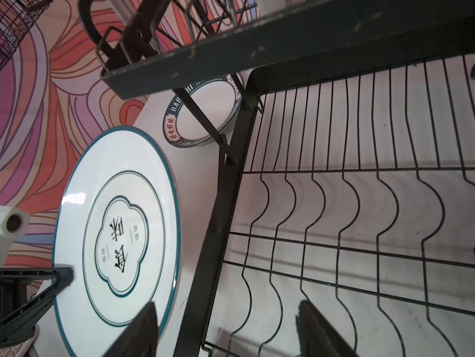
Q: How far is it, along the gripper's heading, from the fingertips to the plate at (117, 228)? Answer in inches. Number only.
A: 4.4
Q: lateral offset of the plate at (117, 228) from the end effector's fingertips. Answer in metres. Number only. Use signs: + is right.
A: -0.100
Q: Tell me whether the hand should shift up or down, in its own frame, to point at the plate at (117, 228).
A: down
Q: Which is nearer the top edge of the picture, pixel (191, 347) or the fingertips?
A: the fingertips
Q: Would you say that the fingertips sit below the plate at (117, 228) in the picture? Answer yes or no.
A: yes
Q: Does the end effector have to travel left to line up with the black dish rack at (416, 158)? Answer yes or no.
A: no
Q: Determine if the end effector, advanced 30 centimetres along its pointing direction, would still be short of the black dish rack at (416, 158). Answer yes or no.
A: no
